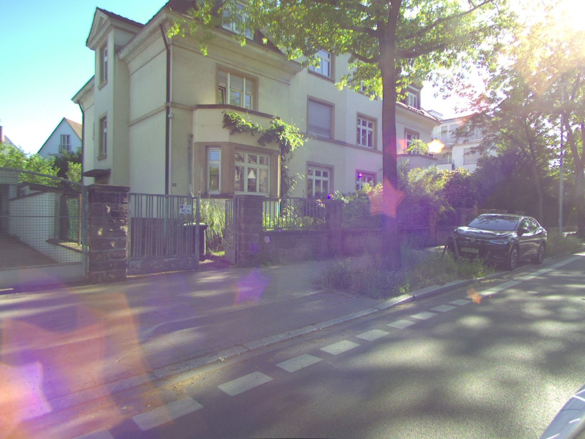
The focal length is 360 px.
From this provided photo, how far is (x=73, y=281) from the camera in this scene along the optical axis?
6.89 meters

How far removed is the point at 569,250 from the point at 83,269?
1645 cm

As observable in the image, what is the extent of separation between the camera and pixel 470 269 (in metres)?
9.07

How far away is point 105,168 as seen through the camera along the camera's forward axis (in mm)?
15744

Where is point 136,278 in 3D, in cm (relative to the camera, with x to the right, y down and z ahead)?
(-313, 114, 731)

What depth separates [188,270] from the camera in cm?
832

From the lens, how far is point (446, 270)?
860cm

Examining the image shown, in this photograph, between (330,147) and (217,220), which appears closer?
(217,220)

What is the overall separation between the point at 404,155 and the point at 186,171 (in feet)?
48.6

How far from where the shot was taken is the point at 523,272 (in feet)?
33.4

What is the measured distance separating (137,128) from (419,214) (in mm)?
13030

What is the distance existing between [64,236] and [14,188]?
11.7 meters

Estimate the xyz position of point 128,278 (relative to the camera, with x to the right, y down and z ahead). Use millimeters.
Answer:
(-3299, 1130, 7307)

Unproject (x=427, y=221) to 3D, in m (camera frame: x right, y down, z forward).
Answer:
(6.00, 0.07, 16.08)

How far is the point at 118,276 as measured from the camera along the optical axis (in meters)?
7.13

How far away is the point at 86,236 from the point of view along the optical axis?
22.6 ft

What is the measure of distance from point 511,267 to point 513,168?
64.7ft

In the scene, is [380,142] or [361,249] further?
[380,142]

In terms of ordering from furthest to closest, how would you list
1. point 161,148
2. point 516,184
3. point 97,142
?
point 516,184 > point 97,142 > point 161,148

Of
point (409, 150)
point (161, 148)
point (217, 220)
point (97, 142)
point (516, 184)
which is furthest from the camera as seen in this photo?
point (516, 184)

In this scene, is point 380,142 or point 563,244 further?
point 380,142

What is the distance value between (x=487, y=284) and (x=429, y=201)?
348 inches

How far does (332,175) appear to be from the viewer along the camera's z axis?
19.2 meters
